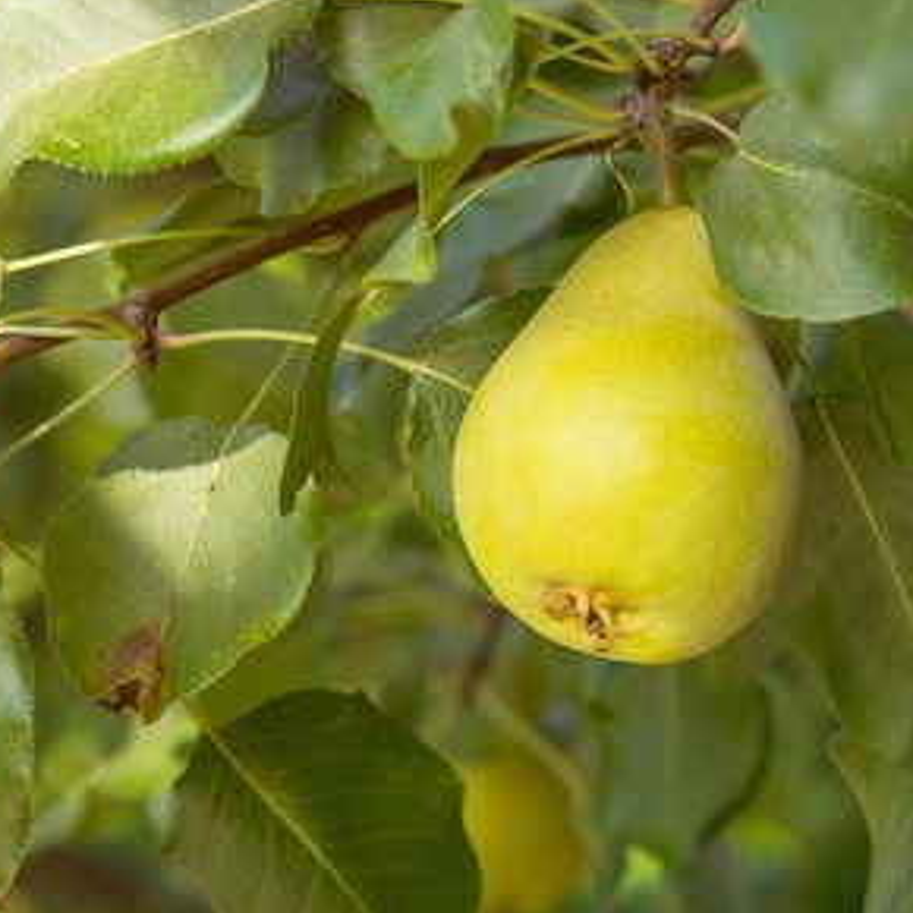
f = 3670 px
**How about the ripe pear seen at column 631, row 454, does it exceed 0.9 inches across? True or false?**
True.

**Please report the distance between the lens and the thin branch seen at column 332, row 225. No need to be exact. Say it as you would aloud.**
Twenty-eight inches.

